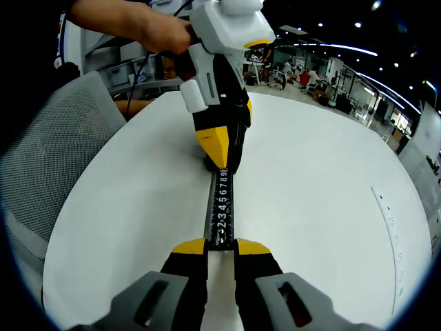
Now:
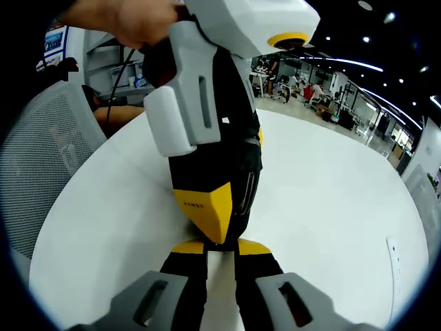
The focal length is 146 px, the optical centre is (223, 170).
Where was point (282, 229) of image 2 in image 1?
[268, 164]
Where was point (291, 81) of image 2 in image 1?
[286, 67]
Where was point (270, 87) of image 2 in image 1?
[266, 75]
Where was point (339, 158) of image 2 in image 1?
[321, 127]
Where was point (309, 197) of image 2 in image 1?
[290, 148]
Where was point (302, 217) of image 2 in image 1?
[284, 158]
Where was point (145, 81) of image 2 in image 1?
[145, 76]
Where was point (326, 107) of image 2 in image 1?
[322, 92]
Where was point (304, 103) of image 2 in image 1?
[300, 89]
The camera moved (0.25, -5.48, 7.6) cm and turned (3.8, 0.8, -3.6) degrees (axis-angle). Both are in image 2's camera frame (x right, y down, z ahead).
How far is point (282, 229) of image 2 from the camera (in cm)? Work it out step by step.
Same point in image 1: (268, 164)
Lens distortion: too large to triangulate
Estimated depth ~ 13.8 cm
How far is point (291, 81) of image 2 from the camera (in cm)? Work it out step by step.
Same point in image 1: (286, 67)
Lens distortion: too large to triangulate
Estimated depth ~ 364.4 cm
